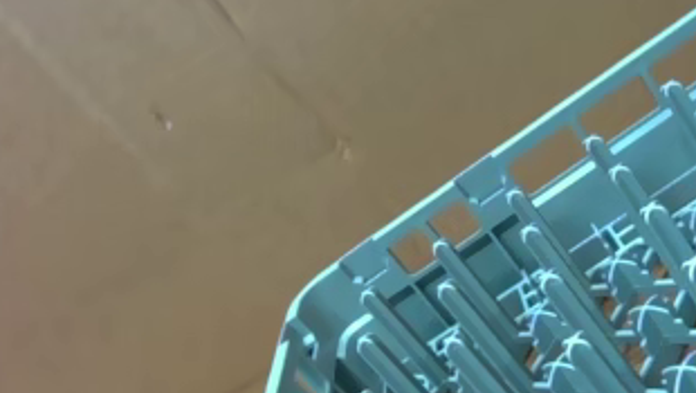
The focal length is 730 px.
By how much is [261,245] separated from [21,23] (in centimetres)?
26.0

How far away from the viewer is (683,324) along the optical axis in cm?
34.9

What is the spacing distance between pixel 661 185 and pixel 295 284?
352 mm

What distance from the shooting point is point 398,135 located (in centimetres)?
61.5

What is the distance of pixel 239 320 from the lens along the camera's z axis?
70.5cm

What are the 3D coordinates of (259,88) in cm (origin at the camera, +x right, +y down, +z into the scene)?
(-7.0, -8.8, 61.7)

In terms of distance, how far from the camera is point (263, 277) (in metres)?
0.683

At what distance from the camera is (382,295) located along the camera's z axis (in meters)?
0.486

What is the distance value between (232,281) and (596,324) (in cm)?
39.7

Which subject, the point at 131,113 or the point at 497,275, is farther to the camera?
the point at 131,113

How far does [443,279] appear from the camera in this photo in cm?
48.6

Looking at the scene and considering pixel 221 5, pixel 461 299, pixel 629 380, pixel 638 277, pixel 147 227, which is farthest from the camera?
pixel 147 227

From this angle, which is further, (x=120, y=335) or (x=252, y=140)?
(x=120, y=335)

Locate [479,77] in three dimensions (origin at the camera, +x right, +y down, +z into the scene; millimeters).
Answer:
(108, -97, 588)

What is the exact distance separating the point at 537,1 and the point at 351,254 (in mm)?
250

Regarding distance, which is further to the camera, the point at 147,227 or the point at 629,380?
the point at 147,227

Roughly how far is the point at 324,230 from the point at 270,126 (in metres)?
0.102

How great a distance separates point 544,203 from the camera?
46.1 centimetres

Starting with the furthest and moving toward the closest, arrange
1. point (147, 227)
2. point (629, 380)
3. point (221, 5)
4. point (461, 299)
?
point (147, 227) → point (221, 5) → point (461, 299) → point (629, 380)

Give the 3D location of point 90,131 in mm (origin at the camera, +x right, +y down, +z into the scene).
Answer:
(-212, -54, 652)

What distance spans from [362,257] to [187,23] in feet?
0.822

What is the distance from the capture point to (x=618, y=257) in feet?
1.366

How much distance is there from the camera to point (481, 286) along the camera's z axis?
1.542 ft
